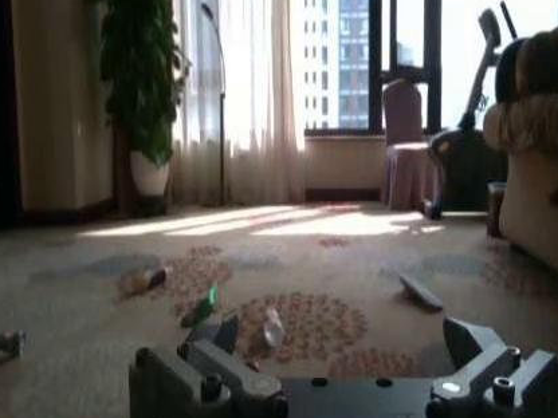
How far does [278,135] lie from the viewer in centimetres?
425.3

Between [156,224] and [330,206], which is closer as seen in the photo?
[156,224]

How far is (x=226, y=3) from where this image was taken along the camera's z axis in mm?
4226

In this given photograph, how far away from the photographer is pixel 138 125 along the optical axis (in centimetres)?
359.1

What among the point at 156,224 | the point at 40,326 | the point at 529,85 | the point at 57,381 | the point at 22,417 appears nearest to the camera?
the point at 22,417

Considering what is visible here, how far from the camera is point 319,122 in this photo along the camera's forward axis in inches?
173.66

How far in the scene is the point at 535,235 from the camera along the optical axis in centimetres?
209.4

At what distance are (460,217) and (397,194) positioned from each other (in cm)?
56.6

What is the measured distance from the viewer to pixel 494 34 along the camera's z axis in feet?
10.90

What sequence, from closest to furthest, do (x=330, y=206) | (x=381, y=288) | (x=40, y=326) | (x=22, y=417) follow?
(x=22, y=417)
(x=40, y=326)
(x=381, y=288)
(x=330, y=206)

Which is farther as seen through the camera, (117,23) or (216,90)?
(216,90)

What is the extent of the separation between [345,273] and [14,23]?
9.639ft

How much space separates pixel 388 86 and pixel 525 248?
218.9 centimetres

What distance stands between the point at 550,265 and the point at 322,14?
2.98m

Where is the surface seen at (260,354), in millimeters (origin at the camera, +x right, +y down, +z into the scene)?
(-53, 356, 1458)

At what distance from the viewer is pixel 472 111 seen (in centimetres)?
332.7

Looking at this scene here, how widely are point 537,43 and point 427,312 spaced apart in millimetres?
1367

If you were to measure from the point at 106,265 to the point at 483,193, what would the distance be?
9.067 ft

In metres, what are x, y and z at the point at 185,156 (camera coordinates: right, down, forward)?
(-0.902, -0.399, 4.403)

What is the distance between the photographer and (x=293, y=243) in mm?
2792

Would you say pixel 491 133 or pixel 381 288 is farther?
pixel 491 133

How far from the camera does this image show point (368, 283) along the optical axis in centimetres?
205.9

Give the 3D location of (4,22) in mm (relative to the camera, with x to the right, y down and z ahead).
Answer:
(-2023, -1048, 3392)
